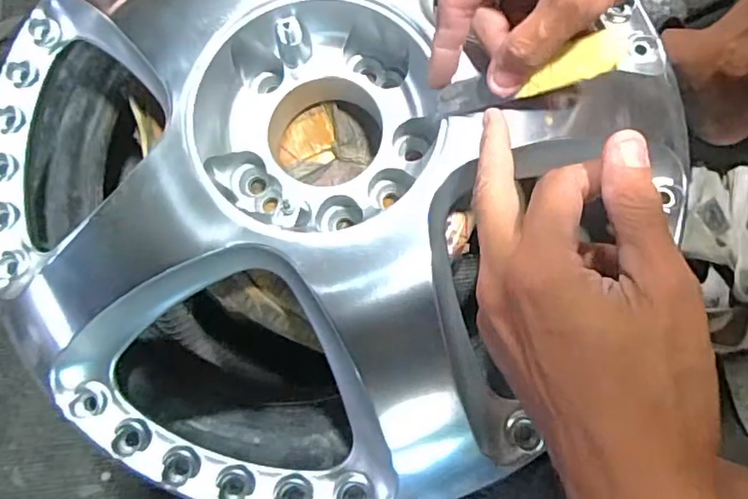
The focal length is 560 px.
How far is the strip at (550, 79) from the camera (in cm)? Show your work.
Opposite edges: (438, 114), (627, 42)
Physical span ≈ 10.5 cm
Span in the image = √((627 − 438)² + (114 − 42)²) = 202 px
Distance = focal length × physical span ÷ span in the image = 560 × 10.5 ÷ 202 = 29.1 cm
